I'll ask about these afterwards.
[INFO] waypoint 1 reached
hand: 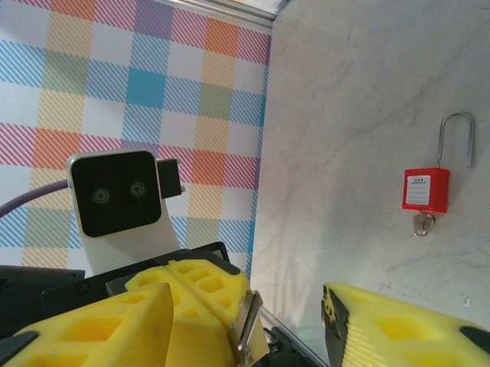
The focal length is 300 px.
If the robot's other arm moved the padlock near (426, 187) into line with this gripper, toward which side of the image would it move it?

Left

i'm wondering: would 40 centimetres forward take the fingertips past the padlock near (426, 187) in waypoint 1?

Yes

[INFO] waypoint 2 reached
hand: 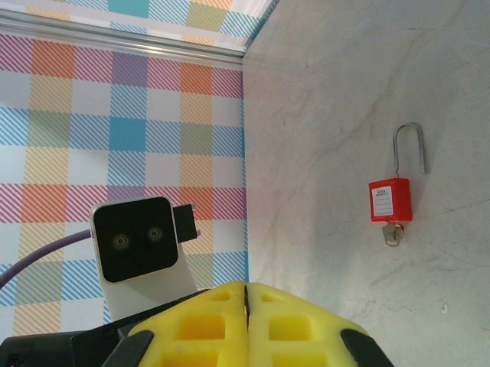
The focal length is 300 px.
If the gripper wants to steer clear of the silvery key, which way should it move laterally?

Left

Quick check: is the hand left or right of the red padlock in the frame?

Left

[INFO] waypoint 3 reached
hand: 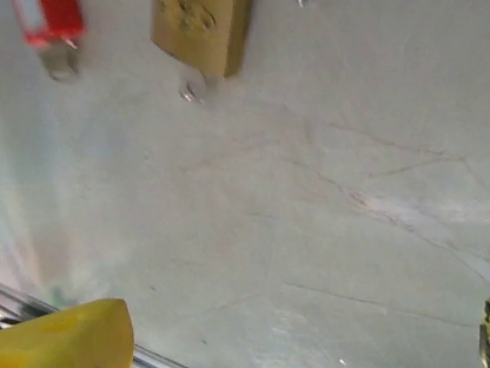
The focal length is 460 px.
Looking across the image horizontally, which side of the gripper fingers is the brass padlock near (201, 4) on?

Left

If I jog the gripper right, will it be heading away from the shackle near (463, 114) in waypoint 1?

No

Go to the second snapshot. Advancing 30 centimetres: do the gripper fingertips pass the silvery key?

Yes

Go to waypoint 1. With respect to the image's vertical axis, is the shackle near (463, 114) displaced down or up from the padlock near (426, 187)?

Up

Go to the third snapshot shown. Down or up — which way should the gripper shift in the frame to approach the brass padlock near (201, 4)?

Up

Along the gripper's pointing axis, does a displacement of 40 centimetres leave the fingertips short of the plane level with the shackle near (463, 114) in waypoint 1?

No

